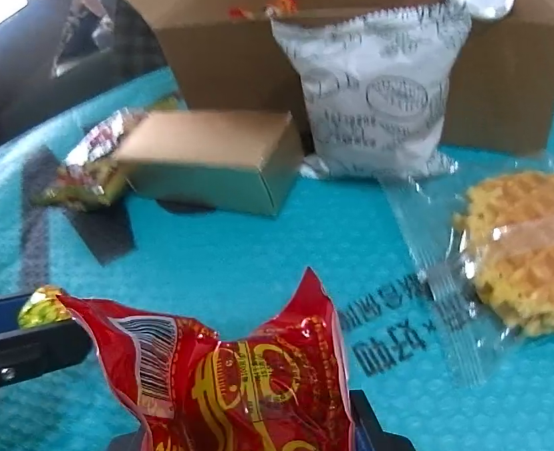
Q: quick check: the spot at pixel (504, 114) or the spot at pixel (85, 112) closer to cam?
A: The spot at pixel (504, 114) is nearer.
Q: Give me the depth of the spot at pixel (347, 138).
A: 188 mm, roughly.
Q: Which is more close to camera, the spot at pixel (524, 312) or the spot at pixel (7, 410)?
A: Going with the spot at pixel (524, 312).
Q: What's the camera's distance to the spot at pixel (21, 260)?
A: The spot at pixel (21, 260) sits about 237 mm away.
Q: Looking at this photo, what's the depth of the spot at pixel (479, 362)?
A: 142 mm or so.
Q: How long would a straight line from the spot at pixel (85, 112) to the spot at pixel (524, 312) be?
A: Roughly 374 mm in a straight line.
